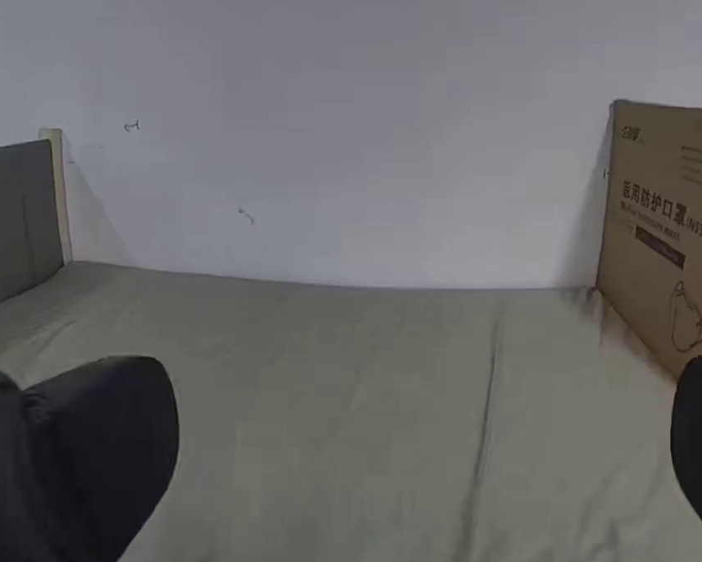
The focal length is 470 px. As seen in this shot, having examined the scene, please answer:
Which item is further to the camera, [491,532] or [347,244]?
[347,244]

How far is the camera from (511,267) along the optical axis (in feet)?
3.814

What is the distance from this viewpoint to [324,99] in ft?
3.441

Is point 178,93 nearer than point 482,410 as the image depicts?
No

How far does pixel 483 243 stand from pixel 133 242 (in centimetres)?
95.2

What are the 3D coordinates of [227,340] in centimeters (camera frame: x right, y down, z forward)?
(-24.4, 12.5, 93.3)

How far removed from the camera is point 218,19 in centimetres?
99.9

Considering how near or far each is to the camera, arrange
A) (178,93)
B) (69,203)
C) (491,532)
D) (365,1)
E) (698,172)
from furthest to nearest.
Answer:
(69,203) → (178,93) → (365,1) → (698,172) → (491,532)

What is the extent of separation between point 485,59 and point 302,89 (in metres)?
0.445

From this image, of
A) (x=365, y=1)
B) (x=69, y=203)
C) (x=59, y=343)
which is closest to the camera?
(x=59, y=343)

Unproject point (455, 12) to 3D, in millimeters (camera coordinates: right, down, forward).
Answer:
(232, -607, 930)

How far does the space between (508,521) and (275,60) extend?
1.026 m

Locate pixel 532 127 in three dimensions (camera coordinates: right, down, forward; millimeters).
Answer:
(434, -353, 1017)

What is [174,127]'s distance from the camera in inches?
44.07

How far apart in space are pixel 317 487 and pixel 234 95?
2.921 feet

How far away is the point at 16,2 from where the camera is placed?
103.2 centimetres

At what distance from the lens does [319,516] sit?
54.4 cm

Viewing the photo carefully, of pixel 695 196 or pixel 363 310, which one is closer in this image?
pixel 695 196

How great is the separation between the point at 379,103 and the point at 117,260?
2.863ft

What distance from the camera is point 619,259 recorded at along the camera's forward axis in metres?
1.000

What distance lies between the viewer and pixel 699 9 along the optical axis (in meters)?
0.821

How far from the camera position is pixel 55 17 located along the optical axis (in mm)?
1040

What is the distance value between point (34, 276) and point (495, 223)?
1219mm
